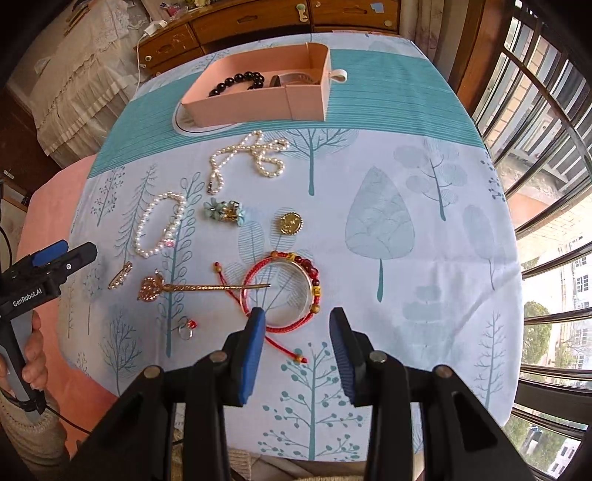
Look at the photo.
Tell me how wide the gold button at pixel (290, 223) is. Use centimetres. approximately 2.1 centimeters
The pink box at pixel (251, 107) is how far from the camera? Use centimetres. approximately 20.8 centimeters
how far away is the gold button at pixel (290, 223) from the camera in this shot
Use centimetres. approximately 18.3 centimeters
